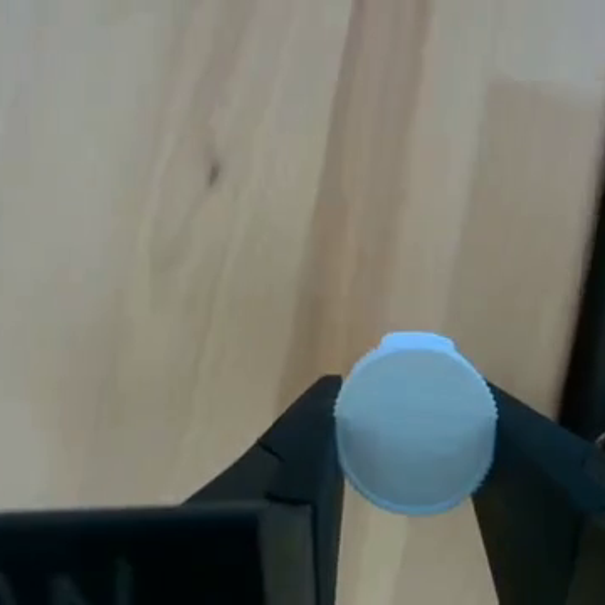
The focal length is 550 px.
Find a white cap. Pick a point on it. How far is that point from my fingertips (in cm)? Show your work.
Where the fingertips would meet: at (408, 402), depth ≈ 11.0 cm
White cap: at (414, 409), depth ≈ 8.7 cm
Ahead = object depth - fingertip depth = 8.7 - 11.0 = -2.3 cm
Right of the fingertips ≈ -0.1 cm
Down from the fingertips ≈ -0.3 cm
Straight-line distance = sqrt(ahead^2 + right^2 + down^2) = sqrt((-2.3)^2 + (-0.1)^2 + (-0.3)^2) = 2.3 cm
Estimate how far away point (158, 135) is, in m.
0.148
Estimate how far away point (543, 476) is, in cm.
6.5
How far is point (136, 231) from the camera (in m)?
0.148
